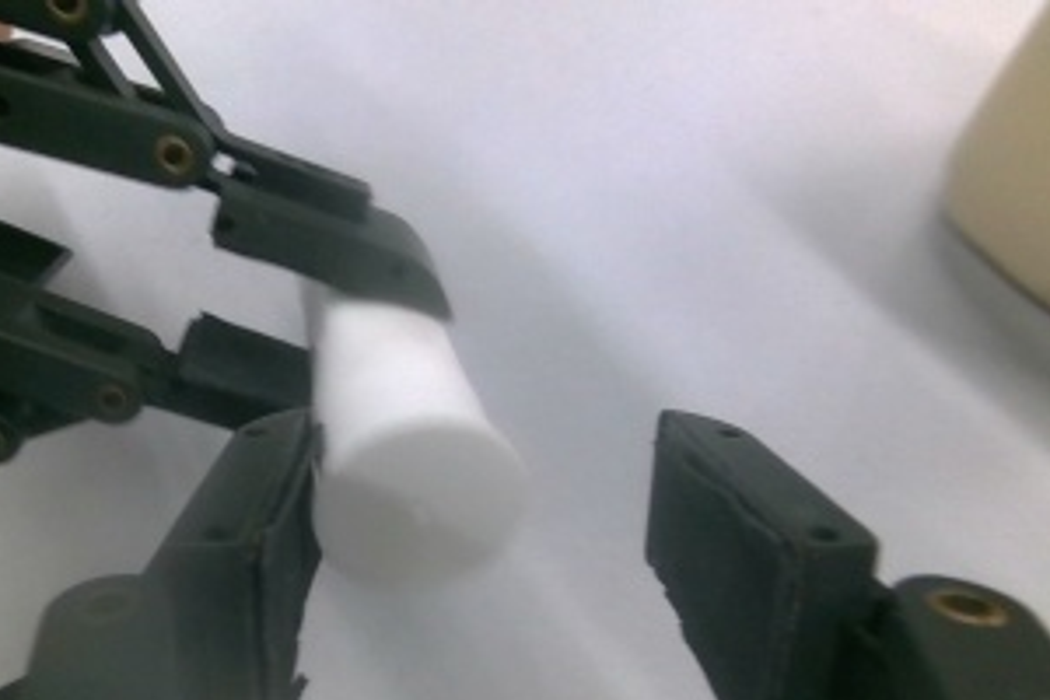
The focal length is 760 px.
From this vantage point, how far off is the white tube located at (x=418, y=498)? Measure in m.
0.096 metres
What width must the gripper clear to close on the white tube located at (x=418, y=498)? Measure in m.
0.022 metres
